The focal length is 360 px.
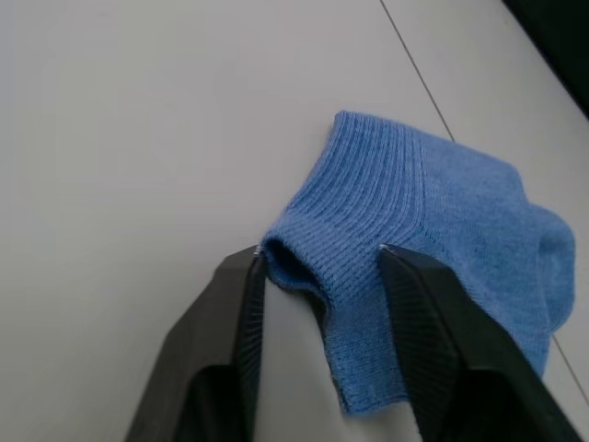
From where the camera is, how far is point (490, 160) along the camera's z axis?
151mm

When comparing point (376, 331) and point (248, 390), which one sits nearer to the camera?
point (248, 390)

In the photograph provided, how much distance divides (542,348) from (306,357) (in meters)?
0.08

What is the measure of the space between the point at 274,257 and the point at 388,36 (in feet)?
0.54

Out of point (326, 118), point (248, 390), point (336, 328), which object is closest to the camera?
point (248, 390)

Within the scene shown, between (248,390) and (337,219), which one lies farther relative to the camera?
(337,219)

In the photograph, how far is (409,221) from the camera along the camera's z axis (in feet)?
0.37

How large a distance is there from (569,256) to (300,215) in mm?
109

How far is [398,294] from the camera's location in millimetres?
83

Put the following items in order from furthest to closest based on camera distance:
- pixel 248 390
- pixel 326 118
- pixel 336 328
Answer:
pixel 326 118 → pixel 336 328 → pixel 248 390

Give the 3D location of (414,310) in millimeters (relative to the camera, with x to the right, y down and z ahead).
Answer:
(24, 19, 72)

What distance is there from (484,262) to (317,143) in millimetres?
74

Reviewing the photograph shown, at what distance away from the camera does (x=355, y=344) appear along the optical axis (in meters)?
0.09

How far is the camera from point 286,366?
0.10m

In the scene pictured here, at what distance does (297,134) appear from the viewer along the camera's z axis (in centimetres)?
13.7

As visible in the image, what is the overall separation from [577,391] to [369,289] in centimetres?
11.8

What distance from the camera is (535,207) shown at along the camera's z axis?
5.50 inches

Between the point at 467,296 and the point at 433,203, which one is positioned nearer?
the point at 467,296

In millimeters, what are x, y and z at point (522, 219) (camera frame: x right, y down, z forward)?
(82, 0, 129)

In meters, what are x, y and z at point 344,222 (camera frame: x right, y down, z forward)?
(0.015, 0.001, 0.104)

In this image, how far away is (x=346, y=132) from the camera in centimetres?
12.3

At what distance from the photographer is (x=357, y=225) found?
0.10 meters

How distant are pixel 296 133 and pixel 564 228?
0.362 ft
